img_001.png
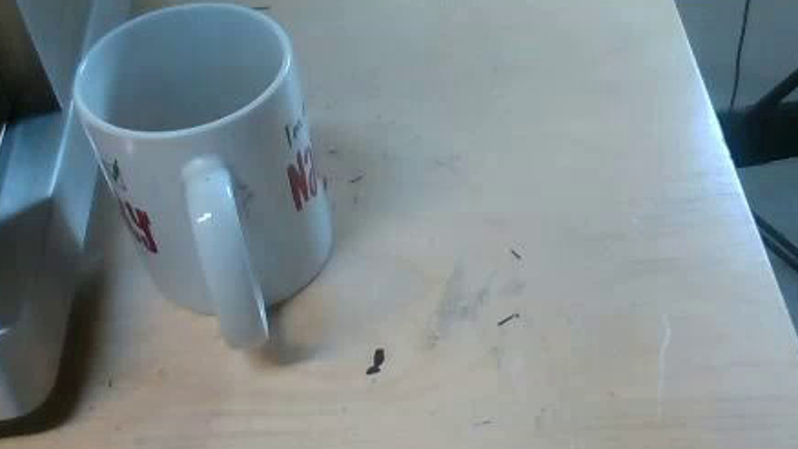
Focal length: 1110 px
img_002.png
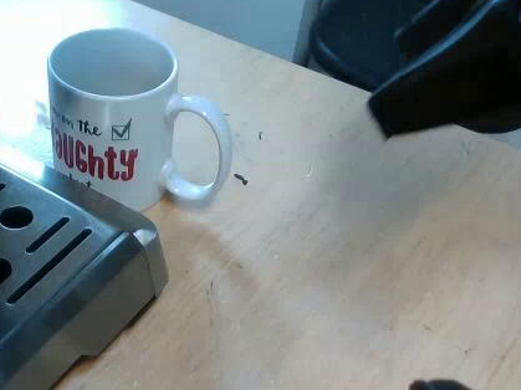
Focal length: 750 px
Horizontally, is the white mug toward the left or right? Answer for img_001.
left
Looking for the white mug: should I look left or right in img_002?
left
